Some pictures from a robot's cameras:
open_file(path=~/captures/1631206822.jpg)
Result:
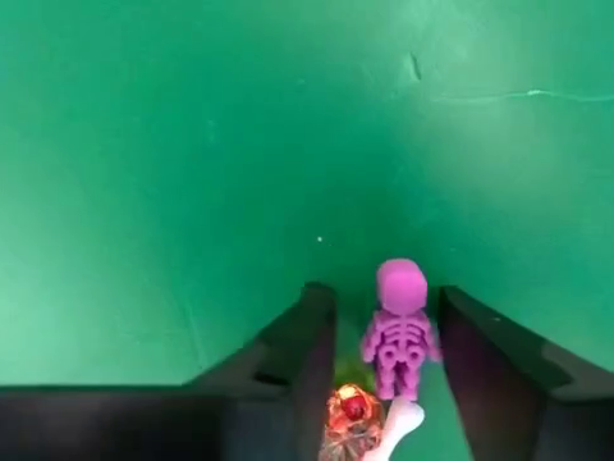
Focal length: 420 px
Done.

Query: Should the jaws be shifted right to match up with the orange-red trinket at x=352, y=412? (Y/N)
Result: N
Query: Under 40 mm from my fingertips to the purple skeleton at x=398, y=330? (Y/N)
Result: Y
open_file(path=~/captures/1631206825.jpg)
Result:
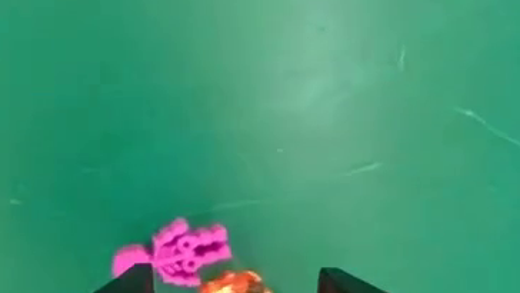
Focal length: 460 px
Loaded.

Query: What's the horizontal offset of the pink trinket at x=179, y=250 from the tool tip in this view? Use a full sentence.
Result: The side offset from the fingertips to the pink trinket at x=179, y=250 works out to 16 mm left.
